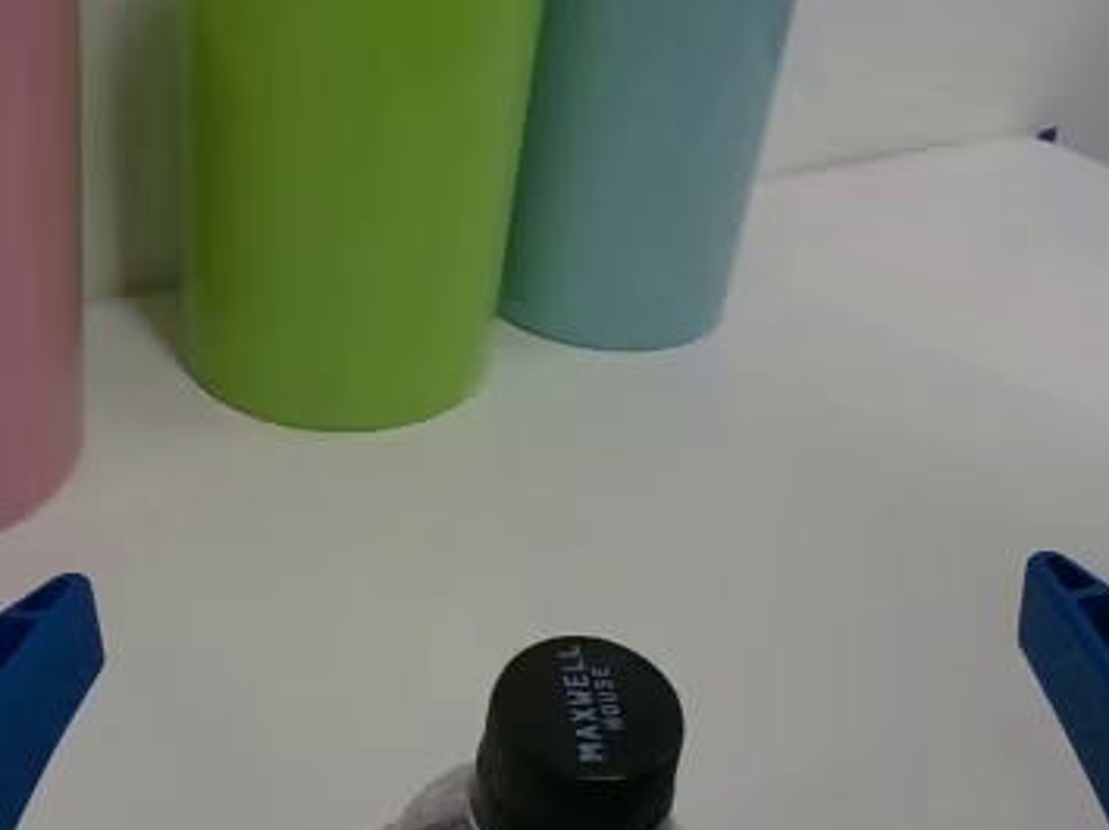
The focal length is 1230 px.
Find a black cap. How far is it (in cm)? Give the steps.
Location: (574, 759)
Edge pixels: (484, 742), (671, 780)
Size in pixels = sqrt((671 - 484)^2 + (780 - 742)^2) = 191 px
Actual size ≈ 2.8 cm
Distance = focal length * actual size / size in pixels = 1230 * 2.8 / 191 = 18.0 cm
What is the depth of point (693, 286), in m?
0.656
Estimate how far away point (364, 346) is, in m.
0.540
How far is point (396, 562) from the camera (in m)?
0.482
